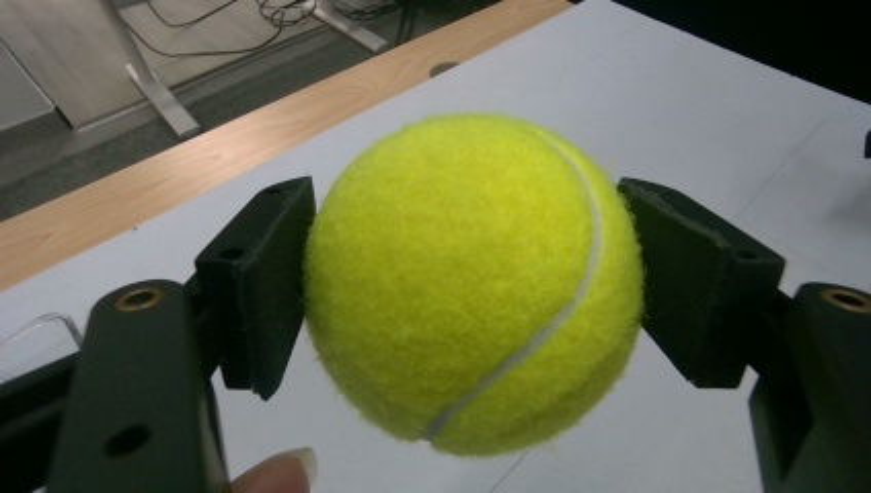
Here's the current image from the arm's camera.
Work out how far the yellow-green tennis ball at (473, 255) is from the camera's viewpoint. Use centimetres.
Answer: 7.7
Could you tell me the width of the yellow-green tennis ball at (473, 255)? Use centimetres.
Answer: 6.7
